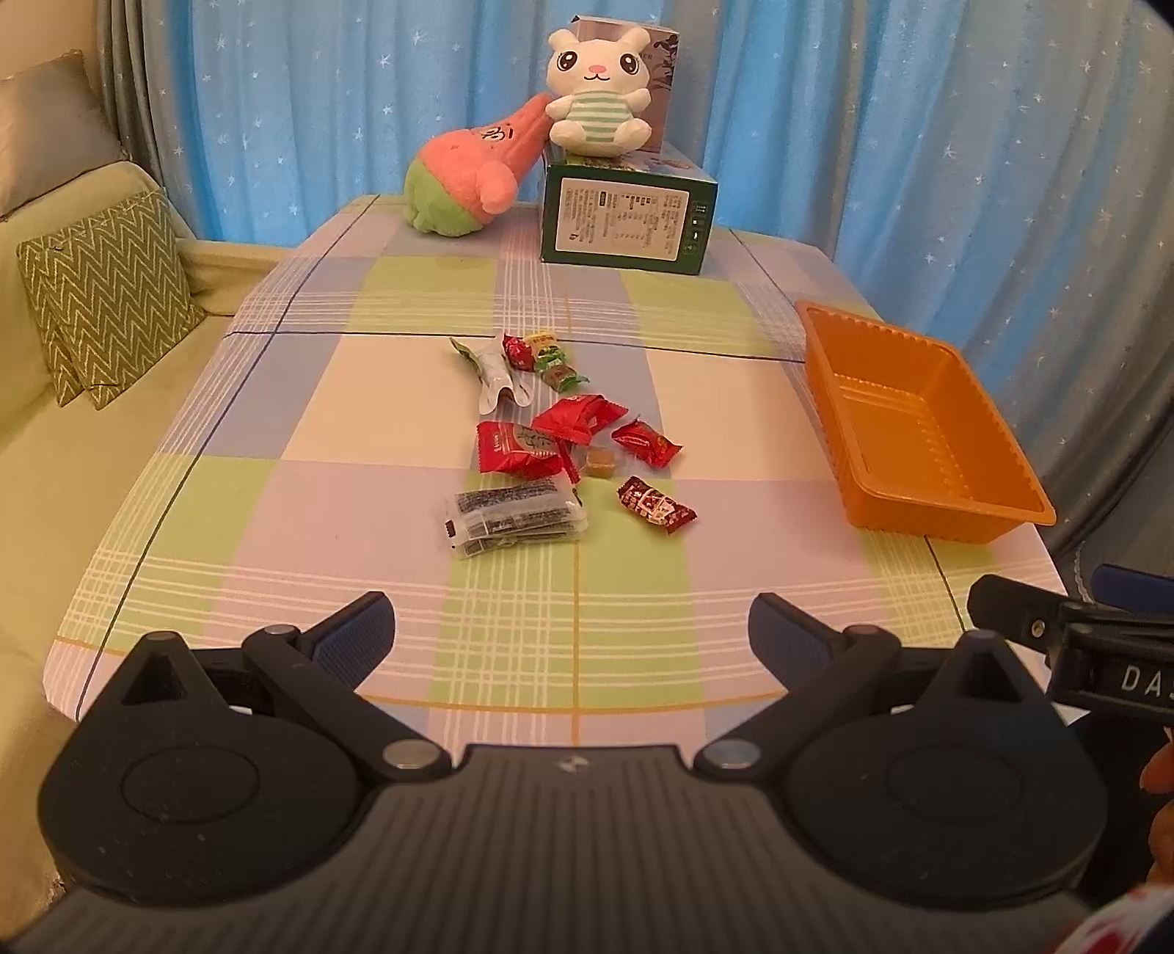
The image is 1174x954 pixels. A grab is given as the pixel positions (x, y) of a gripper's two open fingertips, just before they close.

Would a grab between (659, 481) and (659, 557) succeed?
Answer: Yes

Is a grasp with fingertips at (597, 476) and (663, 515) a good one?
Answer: No

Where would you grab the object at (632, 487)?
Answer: [[605, 482], [699, 542]]

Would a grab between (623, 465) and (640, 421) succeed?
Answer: Yes

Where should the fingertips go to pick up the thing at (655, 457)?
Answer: [[601, 441], [690, 456]]

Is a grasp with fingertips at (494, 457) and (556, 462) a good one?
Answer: No

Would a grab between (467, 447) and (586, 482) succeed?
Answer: Yes

